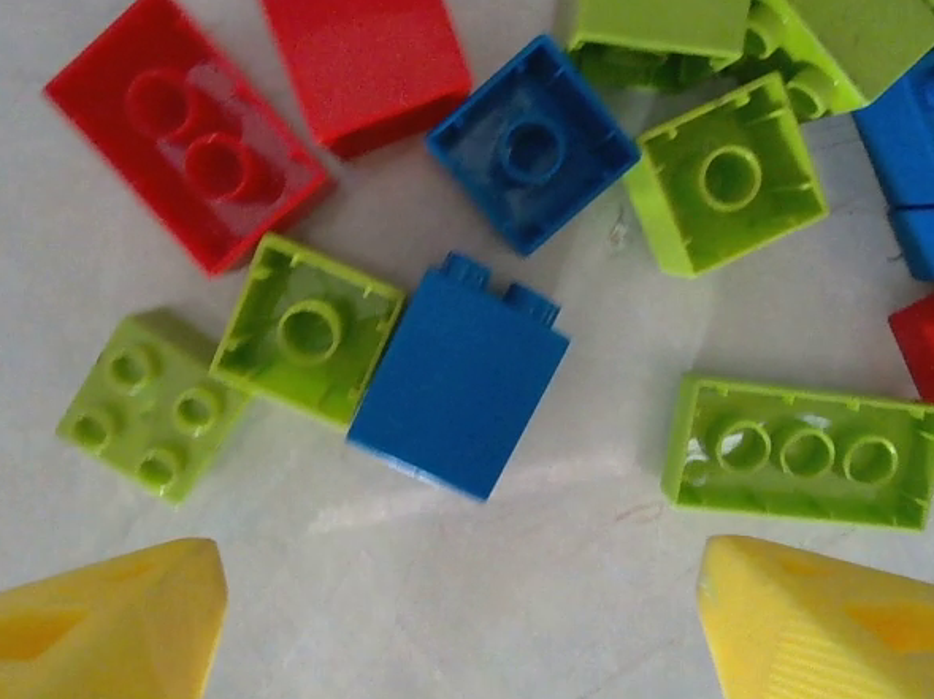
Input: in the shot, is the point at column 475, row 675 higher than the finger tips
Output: No.
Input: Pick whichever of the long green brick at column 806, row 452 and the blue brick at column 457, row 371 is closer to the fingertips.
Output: My pick is the blue brick.
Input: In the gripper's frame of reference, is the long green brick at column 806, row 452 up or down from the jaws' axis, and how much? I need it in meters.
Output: The TCP, moving up or down in the tool frame to center on the long green brick at column 806, row 452, needs to go 0.020 m down.
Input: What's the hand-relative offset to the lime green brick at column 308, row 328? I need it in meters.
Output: Roughly 0.032 m left, 0.015 m up and 0.053 m forward.
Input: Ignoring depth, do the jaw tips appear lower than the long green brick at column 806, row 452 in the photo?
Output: Yes.
